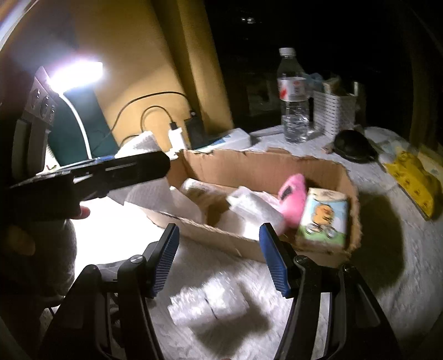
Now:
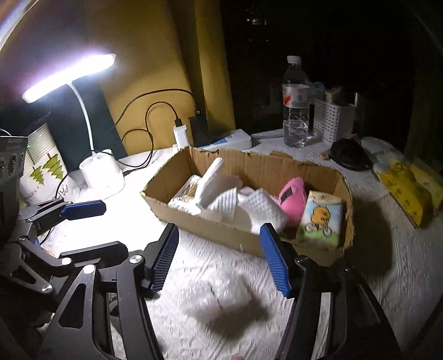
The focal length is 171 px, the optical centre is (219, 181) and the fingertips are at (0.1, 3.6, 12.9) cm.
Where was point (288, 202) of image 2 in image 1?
[288, 201]
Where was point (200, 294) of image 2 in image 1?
[193, 303]
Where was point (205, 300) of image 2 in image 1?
[199, 308]
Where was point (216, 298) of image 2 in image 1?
[210, 306]
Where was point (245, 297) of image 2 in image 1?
[241, 305]
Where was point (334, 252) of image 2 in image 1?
[338, 255]
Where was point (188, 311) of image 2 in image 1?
[181, 321]
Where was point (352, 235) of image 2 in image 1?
[359, 234]
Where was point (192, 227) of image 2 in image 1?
[187, 233]
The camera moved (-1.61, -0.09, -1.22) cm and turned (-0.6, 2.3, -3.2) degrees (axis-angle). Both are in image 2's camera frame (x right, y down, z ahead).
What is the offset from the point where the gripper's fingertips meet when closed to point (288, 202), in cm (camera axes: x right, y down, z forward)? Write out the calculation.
Same point in image 1: (288, 201)
Lens distortion: small
Corrected for the turn = (288, 201) rotated by (0.6, -2.3, 3.2) degrees = (279, 202)
Parallax in x = 279 - 288 = -9 px, too small to triangulate
Estimated depth ~ 19.7 cm
Right of the camera ~ 8.5 cm
Down from the camera ~ 2.7 cm
Offset = (right, down, depth) - fingertips = (8.5, 2.7, 19.7) - (0.1, 3.6, 12.9) = (8.4, -0.9, 6.8) cm
Would closing now pinch that exact spot? no
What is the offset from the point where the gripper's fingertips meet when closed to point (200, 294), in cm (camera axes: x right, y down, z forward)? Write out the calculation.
Same point in image 1: (193, 303)
Lens distortion: too large to triangulate
Estimated depth ~ 13.5 cm
Right of the camera ~ -1.8 cm
Down from the camera ~ 10.7 cm
Offset = (right, down, depth) - fingertips = (-1.8, 10.7, 13.5) - (0.1, 3.6, 12.9) = (-1.9, 7.1, 0.6) cm
Would closing now pinch that exact spot? no
